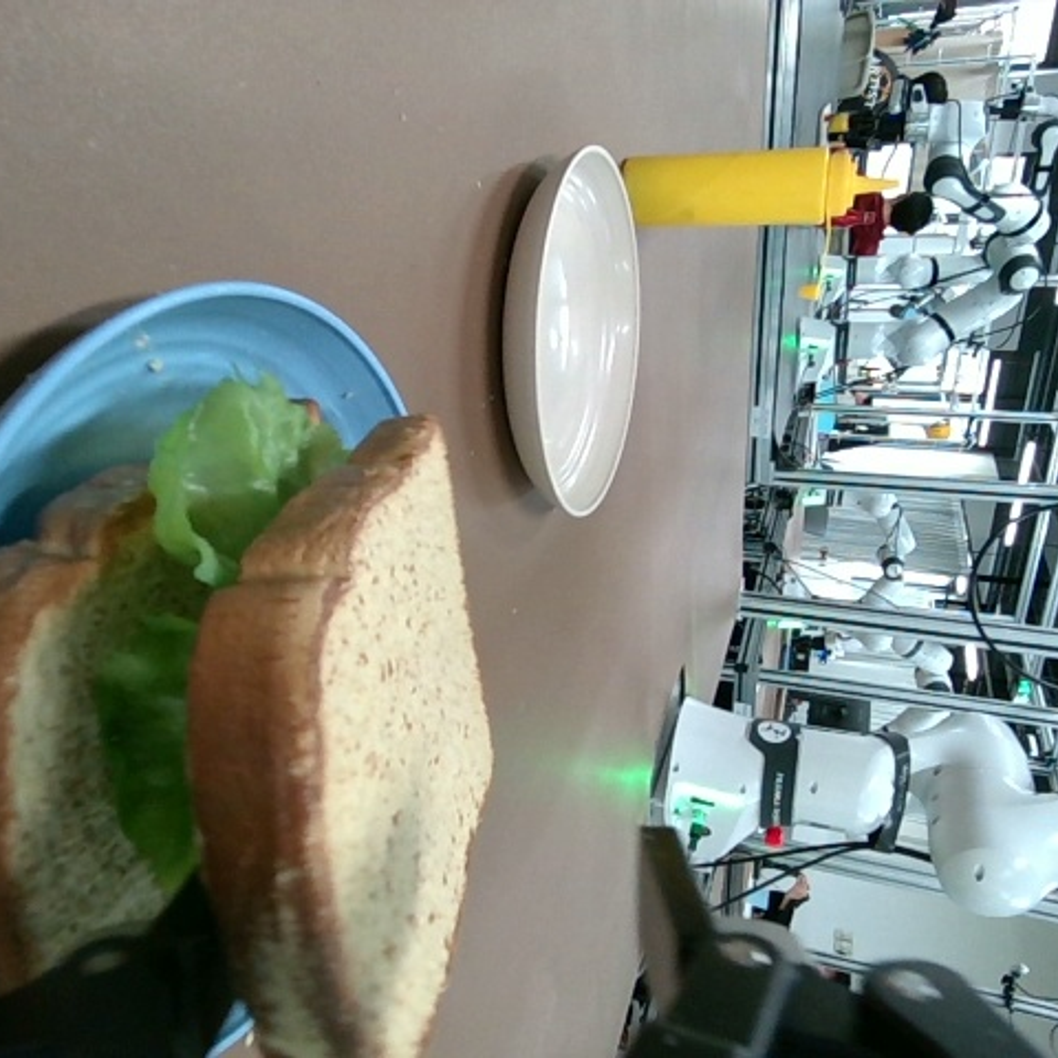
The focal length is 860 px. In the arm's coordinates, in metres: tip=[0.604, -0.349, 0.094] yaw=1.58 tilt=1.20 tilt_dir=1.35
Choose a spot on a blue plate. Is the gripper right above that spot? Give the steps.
Blue plate: pixel (91, 413)
Going straight down, the gripper lands at: (435, 856)
Error right in the image ≈ 0.015 m, after correcting for the viewing angle (in raw pixels, the point is left of the landing spot)
Error up in the image ≈ 0.081 m
Image right, in the arm's axes = (cos(yaw), sin(yaw)) = (cos(1.58), sin(1.58)) = (-0.009, 1.000)
Image up, in the arm's axes = (-sin(yaw), cos(yaw)) = (-1.000, -0.009)
Move = error right * image right + error up * image up = 0.015 * (-0.009, 1.000) + 0.081 * (-1.000, -0.009) = (-0.081, 0.014) m
Goal = tip + move = (0.604, -0.349) + (-0.081, 0.014) = (0.523, -0.335) m
Length of the move = sqrt((-0.081)^2 + 0.014^2) = 0.082 m
Lined up (within 0.02 m)? 0.082 >= 0.02, so no
